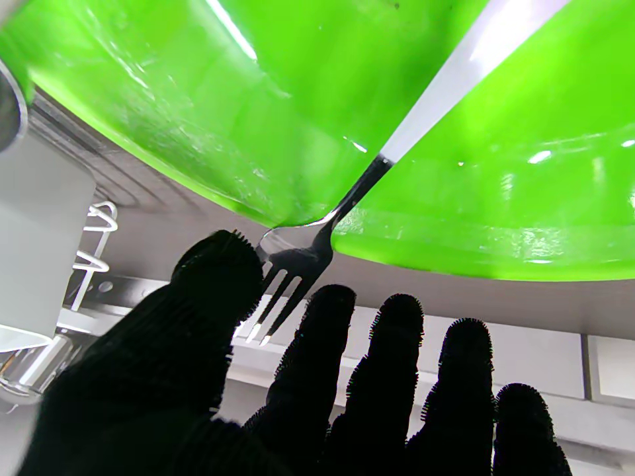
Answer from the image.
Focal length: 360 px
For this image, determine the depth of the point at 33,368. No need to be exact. Depth: 20 inches.
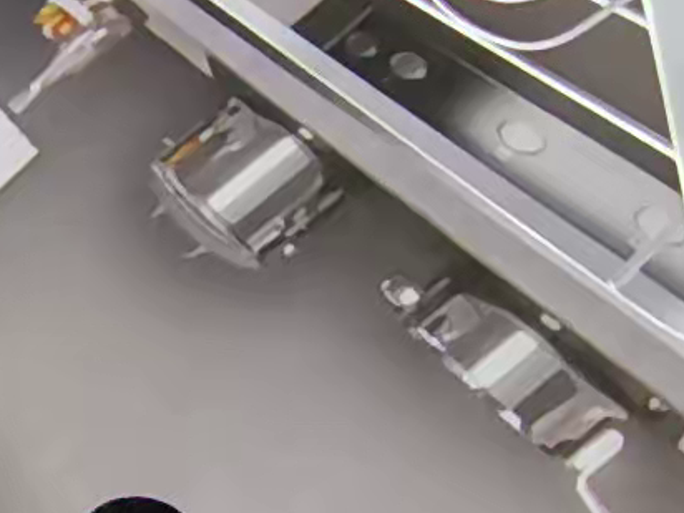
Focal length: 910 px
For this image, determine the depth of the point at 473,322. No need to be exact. Depth: 20 inches.
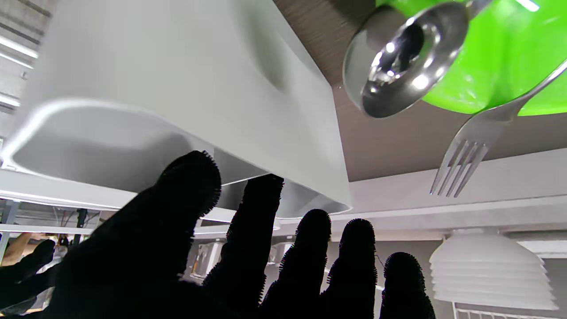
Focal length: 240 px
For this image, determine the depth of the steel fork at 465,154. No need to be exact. Depth: 5 inches.
